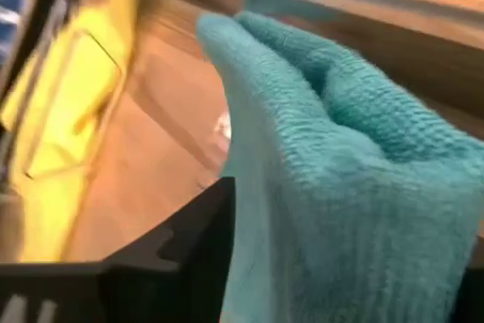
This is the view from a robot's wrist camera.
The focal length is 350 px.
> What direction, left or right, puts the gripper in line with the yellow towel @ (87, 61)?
For the yellow towel @ (87, 61), it's left.
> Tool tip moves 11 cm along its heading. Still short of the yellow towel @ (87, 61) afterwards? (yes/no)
yes
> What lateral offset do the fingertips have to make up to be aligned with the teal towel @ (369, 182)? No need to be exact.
About 1 cm to the right.
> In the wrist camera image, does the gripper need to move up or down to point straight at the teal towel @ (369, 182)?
Move the hand up.
